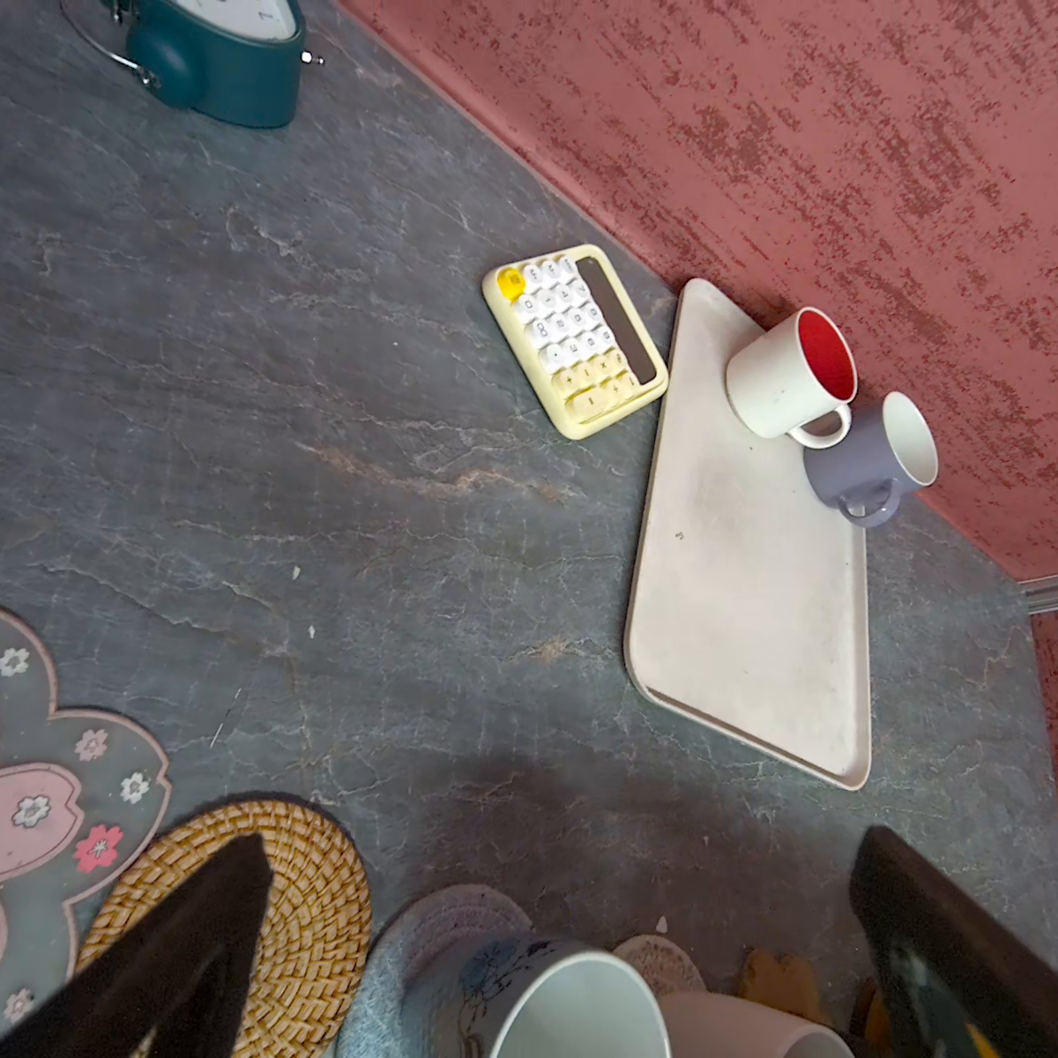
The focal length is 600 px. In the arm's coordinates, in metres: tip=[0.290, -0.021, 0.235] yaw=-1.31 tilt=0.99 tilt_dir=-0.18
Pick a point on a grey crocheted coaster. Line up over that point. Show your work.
Grey crocheted coaster: pixel (445, 915)
Spot straight below the gripper: (277, 819)
Gap right in the image ≈ 0.083 m
Gap up in the image ≈ -0.042 m
Image right, in the arm's axes = (cos(yaw), sin(yaw)) = (cos(-1.31), sin(-1.31)) = (0.258, -0.966)
Image up, in the arm's axes = (-sin(yaw), cos(yaw)) = (0.966, 0.258)
Move = gap right · image right + gap up · image up = 0.083 · (0.258, -0.966) + (-0.042) · (0.966, 0.258) = (-0.019, -0.091) m
Goal = tip + move = (0.290, -0.021) + (-0.019, -0.091) = (0.271, -0.112) m
Distance to move = √((-0.019)² + (-0.091)²) = 0.093 m
Lined up to begin with (within 0.02 m)? 0.093 ≥ 0.02, so no
